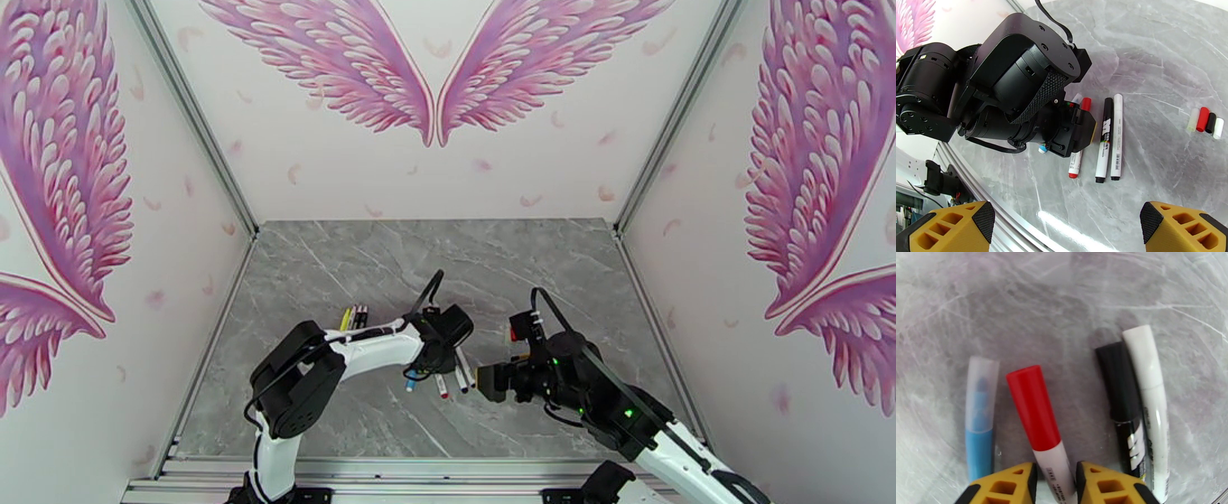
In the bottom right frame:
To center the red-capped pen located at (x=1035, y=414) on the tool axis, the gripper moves 1 cm to the left and 4 cm up.
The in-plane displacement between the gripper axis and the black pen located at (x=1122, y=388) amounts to 3 cm to the right and 5 cm up.
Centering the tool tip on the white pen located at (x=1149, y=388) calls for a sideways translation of 4 cm to the right.
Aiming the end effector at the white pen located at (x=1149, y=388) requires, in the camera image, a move up.
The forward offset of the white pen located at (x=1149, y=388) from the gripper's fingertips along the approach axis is 1 cm.
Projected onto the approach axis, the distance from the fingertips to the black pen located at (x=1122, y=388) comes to 1 cm.
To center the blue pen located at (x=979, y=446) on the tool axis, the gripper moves 4 cm to the left and 2 cm up.
